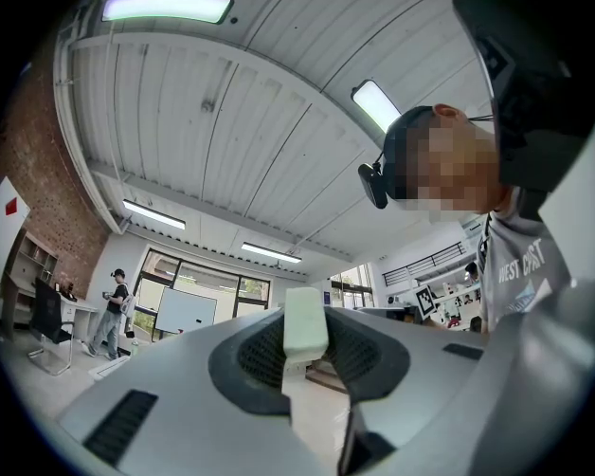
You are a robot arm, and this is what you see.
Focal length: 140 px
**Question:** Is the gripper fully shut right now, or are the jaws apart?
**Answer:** The jaws are apart, with a pale block between them.

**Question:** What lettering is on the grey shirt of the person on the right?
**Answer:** White letters that look like "WEST C" something

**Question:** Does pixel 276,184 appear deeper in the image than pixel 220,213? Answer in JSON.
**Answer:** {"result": false}

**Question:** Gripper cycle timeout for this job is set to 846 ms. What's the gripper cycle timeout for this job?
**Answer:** The gripper cycle timeout is 846 ms.

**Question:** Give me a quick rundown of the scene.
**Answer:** It's a bright indoor workspace with a white ribbed ceiling, strip lights and a brick wall on the left. A person with a blurred face and a head-mounted device is close by on the right, and another person stands farther back on the left near a desk and chair. The gripper is in the foreground with a pale block between its fingers.

